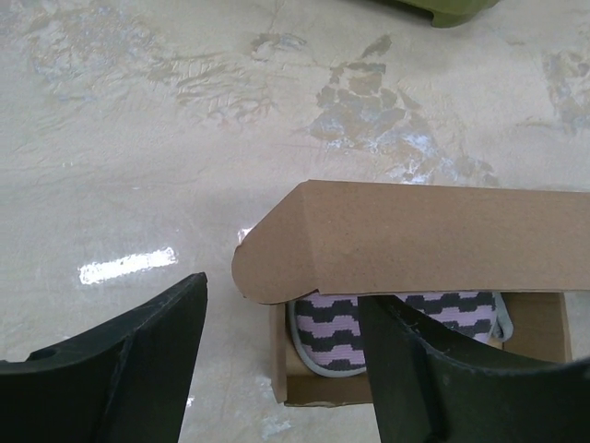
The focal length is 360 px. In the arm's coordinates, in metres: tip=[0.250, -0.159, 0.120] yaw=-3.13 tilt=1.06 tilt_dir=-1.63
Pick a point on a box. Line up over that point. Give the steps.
Box: at (336, 237)
Going straight down, the gripper lands at: (281, 283)
Offset right in the image ≈ 0.011 m
Offset up in the image ≈ 0.010 m
Image right, in the arm's axes = (cos(yaw), sin(yaw)) = (cos(-3.13), sin(-3.13)) = (-1.000, -0.012)
Image up, in the arm's axes = (-sin(yaw), cos(yaw)) = (0.012, -1.000)
Move = offset right × image right + offset up × image up = 0.011 × (-1.000, -0.012) + 0.010 × (0.012, -1.000) = (-0.011, -0.010) m
New position = tip + move = (0.250, -0.159) + (-0.011, -0.010) = (0.239, -0.169) m
Distance to move = √((-0.011)² + (-0.010)²) = 0.015 m
Lined up already (within 0.02 m)? 0.015 < 0.02, so yes
